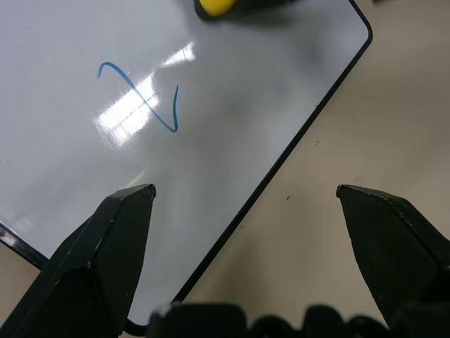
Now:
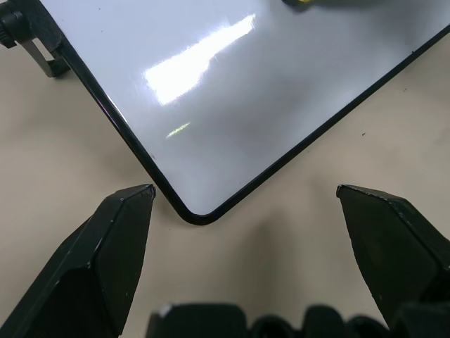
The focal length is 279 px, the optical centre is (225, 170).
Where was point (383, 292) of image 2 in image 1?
on the gripper
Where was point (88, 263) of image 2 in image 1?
on the gripper
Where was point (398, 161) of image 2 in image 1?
[310, 204]
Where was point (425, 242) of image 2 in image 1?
on the gripper
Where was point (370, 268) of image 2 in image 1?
on the gripper
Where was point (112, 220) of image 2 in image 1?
on the gripper
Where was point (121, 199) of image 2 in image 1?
on the gripper
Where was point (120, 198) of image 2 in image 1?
on the gripper
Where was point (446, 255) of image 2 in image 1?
on the gripper
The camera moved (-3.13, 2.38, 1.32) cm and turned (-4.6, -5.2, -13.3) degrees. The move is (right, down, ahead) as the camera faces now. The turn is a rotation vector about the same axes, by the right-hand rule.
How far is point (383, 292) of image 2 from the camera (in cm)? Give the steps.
Match in image 1: it moves with the camera, so can't triangulate
Estimated depth: about 7.6 cm
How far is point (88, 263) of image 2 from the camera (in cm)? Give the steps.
Match in image 1: it moves with the camera, so can't triangulate
Estimated depth: about 5.8 cm
